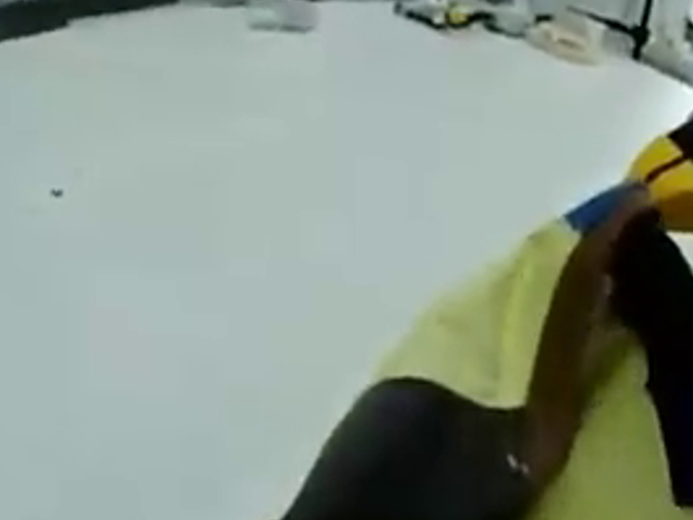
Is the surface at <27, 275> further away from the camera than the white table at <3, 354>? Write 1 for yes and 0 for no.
1
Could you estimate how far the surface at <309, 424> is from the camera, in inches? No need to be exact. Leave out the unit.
10
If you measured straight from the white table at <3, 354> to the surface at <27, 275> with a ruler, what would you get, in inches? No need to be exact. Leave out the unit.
3
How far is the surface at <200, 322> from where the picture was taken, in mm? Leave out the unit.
306
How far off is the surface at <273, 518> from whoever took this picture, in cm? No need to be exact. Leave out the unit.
22
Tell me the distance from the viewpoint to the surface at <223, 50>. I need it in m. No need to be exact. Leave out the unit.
0.79
